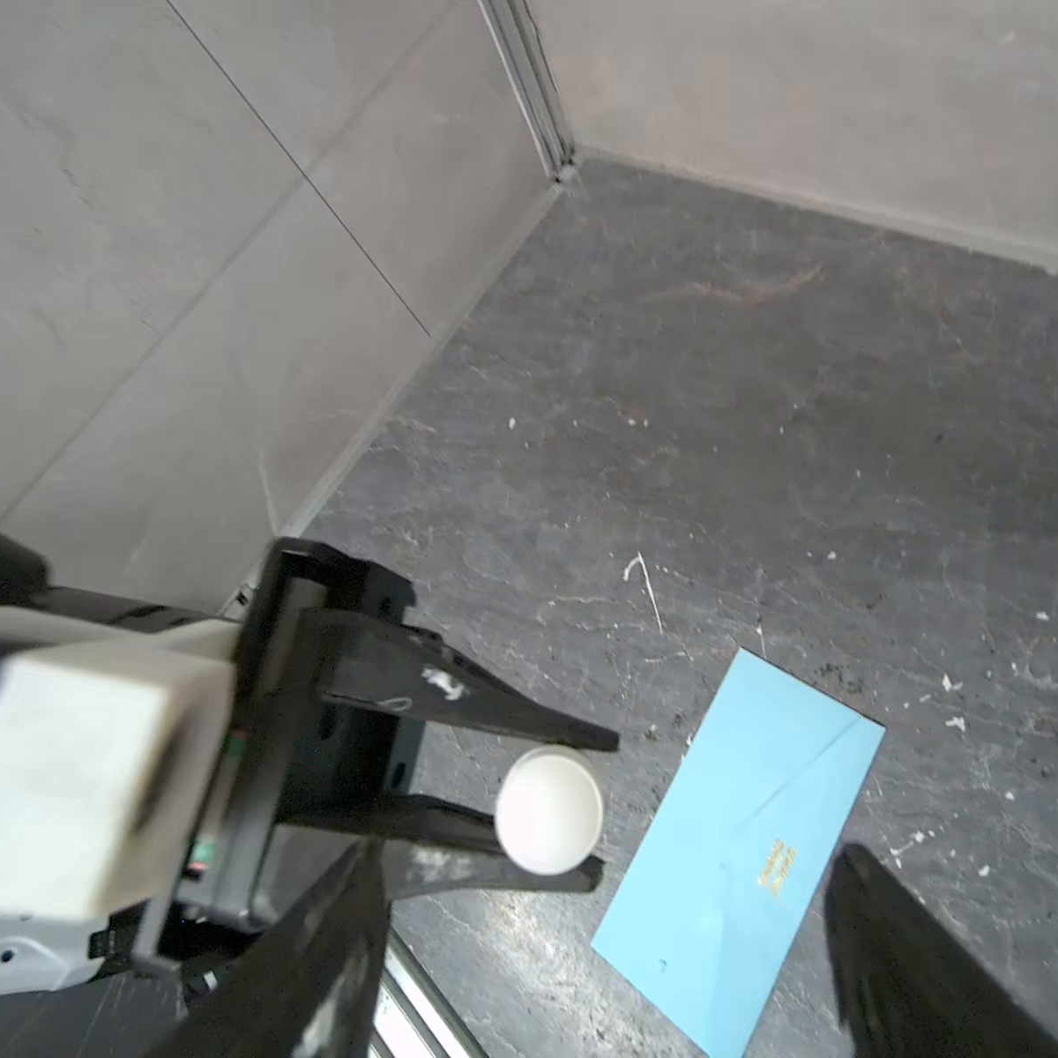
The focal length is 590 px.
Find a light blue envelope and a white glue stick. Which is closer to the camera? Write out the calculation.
Light blue envelope: pixel (751, 852), depth ≈ 39.7 cm
White glue stick: pixel (549, 812), depth ≈ 13.2 cm
Depths: 13.2 < 39.7
Closer: white glue stick
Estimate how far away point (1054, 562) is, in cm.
40.8
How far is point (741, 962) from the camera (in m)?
0.376
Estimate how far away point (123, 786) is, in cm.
8.4
